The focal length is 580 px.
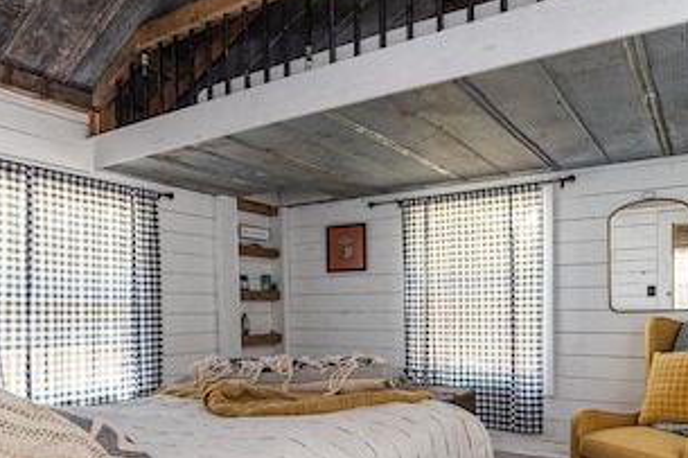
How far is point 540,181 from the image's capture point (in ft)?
12.9

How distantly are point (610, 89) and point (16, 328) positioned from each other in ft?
10.7

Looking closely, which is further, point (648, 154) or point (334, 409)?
point (648, 154)

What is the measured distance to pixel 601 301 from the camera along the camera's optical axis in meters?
3.65

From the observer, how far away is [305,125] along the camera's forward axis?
305 cm

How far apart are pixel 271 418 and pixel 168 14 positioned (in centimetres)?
261

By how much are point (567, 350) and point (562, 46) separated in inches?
88.3

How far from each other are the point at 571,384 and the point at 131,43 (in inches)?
140

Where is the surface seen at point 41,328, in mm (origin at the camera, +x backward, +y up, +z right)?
(-3360, -597, -1724)

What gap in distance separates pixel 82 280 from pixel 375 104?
7.00 feet

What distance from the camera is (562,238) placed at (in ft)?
12.7

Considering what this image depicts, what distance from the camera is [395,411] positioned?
2.32m

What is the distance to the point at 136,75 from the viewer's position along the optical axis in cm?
394

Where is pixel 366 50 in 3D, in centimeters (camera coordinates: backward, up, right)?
(-276, 78, 11)

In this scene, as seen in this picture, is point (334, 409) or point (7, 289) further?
point (7, 289)

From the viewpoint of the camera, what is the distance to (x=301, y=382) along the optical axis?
272cm

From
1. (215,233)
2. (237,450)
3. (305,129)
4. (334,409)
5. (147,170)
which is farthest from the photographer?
(215,233)

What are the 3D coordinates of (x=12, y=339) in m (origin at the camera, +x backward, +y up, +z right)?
(-3.23, -0.64, -1.82)

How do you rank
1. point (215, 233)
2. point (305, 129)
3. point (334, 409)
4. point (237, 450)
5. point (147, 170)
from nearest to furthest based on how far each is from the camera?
point (237, 450)
point (334, 409)
point (305, 129)
point (147, 170)
point (215, 233)

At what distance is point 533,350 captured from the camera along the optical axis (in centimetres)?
380

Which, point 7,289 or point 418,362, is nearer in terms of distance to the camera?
point 7,289

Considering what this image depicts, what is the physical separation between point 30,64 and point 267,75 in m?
1.49

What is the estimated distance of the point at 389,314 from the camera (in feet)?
15.0
